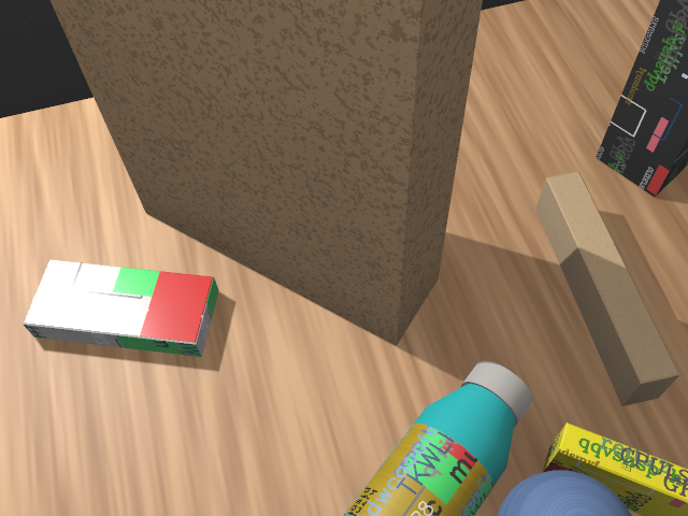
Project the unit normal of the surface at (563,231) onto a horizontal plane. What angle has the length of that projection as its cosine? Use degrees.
approximately 1 degree
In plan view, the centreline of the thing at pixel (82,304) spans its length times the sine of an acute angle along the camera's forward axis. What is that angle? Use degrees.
approximately 8 degrees
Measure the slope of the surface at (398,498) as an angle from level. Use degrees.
approximately 14 degrees
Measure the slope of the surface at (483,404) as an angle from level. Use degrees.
approximately 22 degrees
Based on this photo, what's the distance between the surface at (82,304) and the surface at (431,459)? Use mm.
approximately 193 mm
